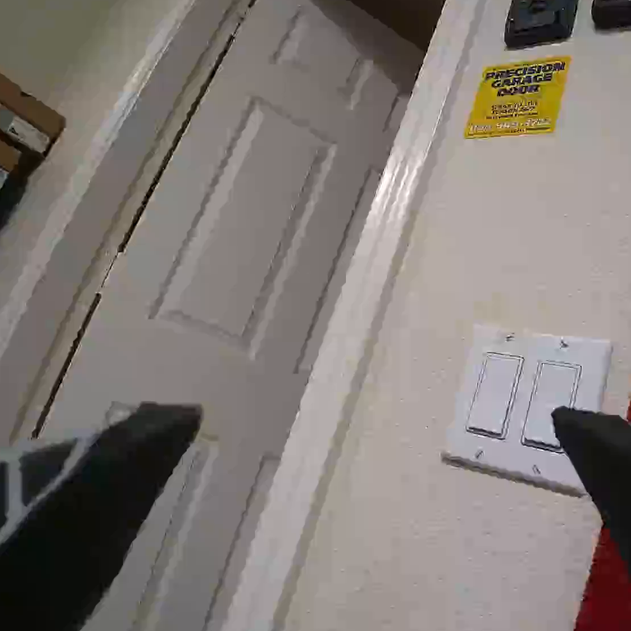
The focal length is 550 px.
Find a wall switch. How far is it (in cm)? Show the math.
Position in the image: (521, 377)
Endpoints: (512, 476), (542, 334)
Size in pixels = √((542 − 512)² + (476 − 334)²) = 145 px
True size ≈ 11.1 cm
Distance from the camera = focal length × true size ÷ size in pixels = 550 × 11.1 ÷ 145 = 42.1 cm
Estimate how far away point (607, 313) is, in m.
0.421
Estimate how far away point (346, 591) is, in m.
0.425
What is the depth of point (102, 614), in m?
1.010
